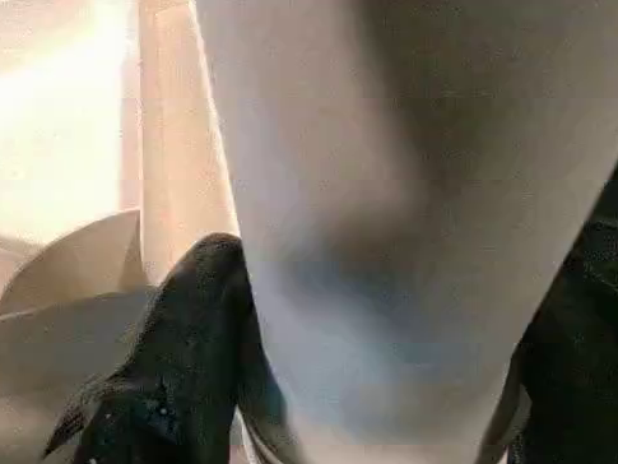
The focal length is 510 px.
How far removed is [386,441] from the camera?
0.074 metres

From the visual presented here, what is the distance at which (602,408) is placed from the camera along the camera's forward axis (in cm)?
6.0

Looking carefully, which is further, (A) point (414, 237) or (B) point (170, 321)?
(B) point (170, 321)

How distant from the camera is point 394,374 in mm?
63

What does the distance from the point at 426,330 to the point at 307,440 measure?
3.4 centimetres

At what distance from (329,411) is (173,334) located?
0.024 meters

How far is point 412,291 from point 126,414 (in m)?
0.034

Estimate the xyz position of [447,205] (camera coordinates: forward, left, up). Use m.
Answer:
(0.048, -0.013, 0.003)

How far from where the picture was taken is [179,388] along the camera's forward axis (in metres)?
0.062

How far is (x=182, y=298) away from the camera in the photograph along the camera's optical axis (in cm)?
7.4

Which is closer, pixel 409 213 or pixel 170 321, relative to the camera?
pixel 409 213

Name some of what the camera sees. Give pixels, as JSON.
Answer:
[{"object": "leg", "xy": [417, 168]}]

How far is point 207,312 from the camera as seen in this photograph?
0.073 m

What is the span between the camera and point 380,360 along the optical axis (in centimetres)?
6.2

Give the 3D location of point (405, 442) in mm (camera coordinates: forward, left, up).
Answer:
(74, -14, -31)

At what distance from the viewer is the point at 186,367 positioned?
0.064 metres
